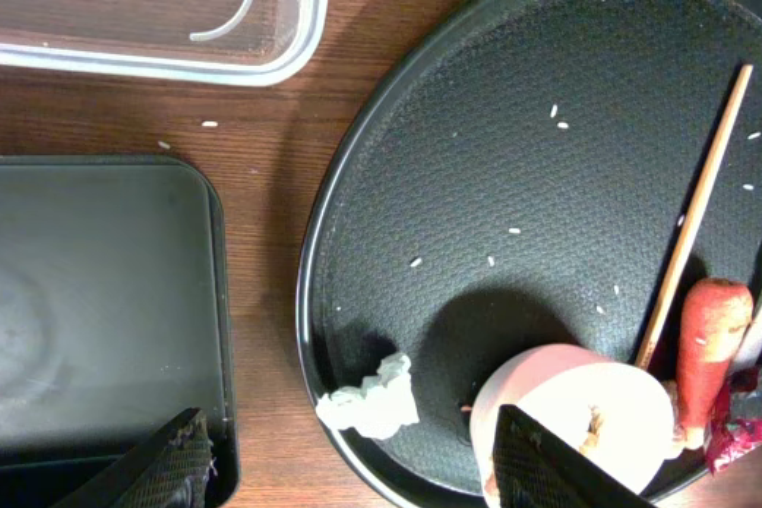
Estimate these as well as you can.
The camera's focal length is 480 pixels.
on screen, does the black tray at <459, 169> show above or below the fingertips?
above

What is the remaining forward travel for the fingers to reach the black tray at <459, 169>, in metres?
0.176 metres

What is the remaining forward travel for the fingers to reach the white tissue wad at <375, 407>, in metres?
0.127 metres

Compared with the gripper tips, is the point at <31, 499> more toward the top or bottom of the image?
bottom

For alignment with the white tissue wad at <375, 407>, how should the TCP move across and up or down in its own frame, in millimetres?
right 11 millimetres, down 111 millimetres

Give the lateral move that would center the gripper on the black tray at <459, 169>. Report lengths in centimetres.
right 5.5 centimetres

